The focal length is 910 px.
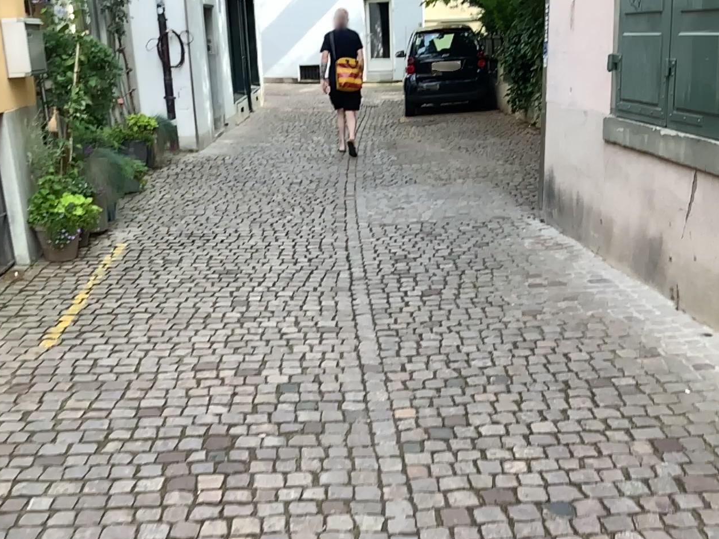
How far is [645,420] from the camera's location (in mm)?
3396

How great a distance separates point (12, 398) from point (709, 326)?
3.17 m

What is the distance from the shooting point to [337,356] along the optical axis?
13.8 ft

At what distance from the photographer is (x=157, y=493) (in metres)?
2.99

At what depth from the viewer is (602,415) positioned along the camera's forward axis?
3.45 metres

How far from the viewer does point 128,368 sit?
13.5 ft

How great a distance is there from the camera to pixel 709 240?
14.0 feet

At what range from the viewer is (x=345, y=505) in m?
2.90

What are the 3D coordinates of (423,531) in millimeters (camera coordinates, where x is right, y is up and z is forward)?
(193, -795, 2734)

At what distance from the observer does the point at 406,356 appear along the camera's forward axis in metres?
4.18

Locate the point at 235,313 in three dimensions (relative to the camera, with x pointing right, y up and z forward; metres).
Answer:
(-0.67, -0.24, 4.87)

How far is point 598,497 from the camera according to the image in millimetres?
2867

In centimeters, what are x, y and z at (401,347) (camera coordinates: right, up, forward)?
(20, -37, 429)
